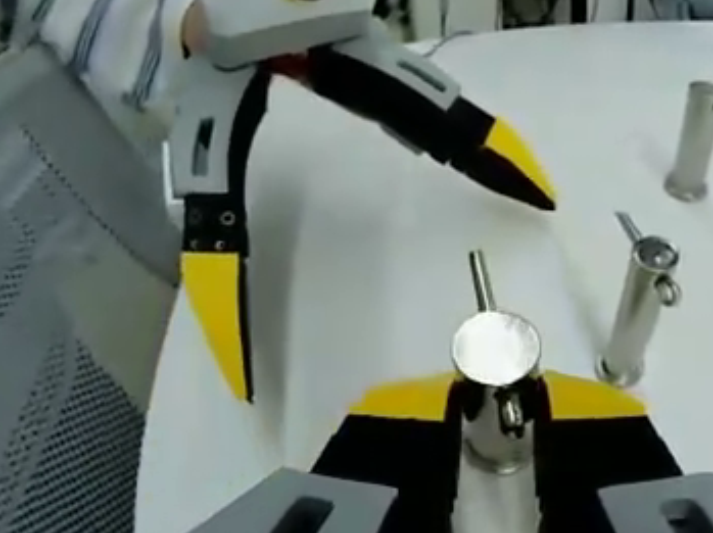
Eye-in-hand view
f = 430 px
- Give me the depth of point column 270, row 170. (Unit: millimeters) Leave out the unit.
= 299
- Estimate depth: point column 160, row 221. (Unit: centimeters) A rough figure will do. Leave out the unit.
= 25
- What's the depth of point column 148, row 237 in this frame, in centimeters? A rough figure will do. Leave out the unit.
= 24
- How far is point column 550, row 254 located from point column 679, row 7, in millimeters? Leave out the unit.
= 1982
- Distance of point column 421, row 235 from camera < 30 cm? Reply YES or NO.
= YES.
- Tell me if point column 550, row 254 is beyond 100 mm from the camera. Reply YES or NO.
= YES.
